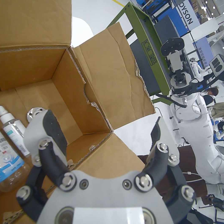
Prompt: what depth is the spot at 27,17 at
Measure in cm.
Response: 15.5 cm

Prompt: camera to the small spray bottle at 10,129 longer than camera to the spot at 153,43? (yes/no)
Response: no

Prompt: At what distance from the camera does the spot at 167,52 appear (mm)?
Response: 271 mm

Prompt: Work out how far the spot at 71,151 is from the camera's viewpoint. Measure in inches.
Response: 10.5 in

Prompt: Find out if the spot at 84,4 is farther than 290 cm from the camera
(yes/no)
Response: no

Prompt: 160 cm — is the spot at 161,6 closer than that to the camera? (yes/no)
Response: no

